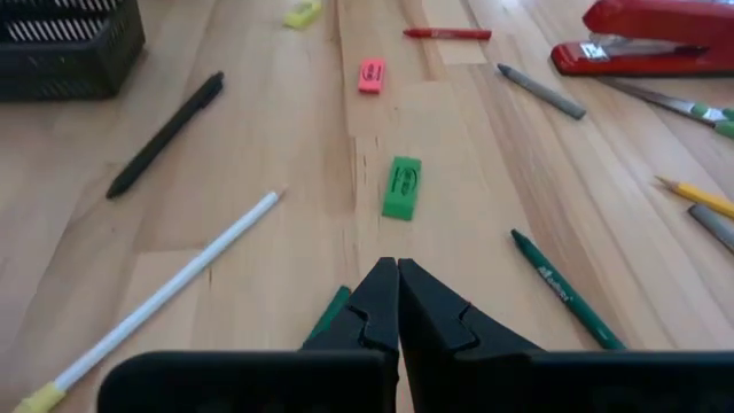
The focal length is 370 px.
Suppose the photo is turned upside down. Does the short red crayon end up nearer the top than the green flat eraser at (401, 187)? No.
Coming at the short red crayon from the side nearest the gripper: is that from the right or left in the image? Left.
